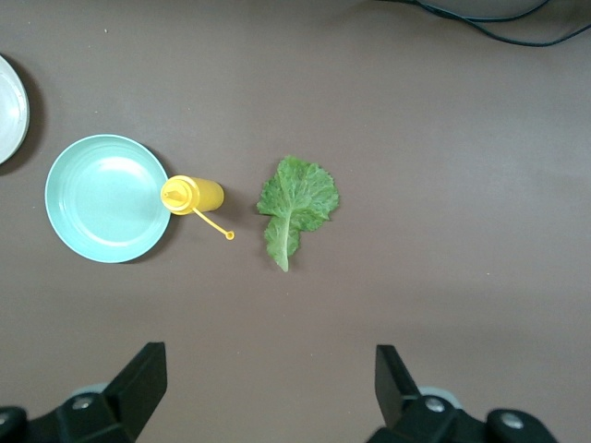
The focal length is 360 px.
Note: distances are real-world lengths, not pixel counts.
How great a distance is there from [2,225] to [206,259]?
1.118 ft

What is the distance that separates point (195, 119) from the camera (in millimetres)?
563

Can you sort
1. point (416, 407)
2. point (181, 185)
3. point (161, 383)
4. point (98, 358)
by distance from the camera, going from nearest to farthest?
point (416, 407), point (161, 383), point (181, 185), point (98, 358)

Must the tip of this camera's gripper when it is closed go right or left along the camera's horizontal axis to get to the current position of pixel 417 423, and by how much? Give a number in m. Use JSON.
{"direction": "right", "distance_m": 0.043}

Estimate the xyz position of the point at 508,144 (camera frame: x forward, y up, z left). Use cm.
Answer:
(55.9, 12.4, -33.2)

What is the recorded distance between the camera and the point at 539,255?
0.572 m

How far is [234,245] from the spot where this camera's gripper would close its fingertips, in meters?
0.425

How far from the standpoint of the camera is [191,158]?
0.568 meters

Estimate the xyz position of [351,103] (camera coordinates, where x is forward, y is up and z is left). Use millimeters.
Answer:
(558, 187, -84)

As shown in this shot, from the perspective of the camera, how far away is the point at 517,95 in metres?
0.553

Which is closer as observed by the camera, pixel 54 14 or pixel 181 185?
pixel 181 185

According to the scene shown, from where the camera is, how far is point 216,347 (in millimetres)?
592

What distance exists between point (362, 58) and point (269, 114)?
169 mm

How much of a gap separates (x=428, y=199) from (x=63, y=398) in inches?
27.41

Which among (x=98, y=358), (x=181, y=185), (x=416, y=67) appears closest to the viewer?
(x=181, y=185)

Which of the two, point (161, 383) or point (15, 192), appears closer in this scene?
point (161, 383)

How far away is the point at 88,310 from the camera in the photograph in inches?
23.24

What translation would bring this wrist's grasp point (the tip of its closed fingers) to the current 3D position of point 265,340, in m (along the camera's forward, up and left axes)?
(0.426, -0.134, 0.043)

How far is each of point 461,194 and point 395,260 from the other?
14.8 centimetres

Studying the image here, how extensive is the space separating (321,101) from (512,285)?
42.8 cm

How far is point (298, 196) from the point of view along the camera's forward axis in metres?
0.551

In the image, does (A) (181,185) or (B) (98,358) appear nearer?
(A) (181,185)

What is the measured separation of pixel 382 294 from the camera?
22.88 inches

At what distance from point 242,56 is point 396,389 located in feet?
1.812

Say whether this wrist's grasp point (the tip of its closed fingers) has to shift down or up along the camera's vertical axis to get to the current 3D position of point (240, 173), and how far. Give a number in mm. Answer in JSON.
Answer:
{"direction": "up", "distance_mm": 138}

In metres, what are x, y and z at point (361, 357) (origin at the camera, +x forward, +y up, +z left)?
(0.590, -0.223, -0.106)

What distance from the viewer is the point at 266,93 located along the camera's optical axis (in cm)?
55.9
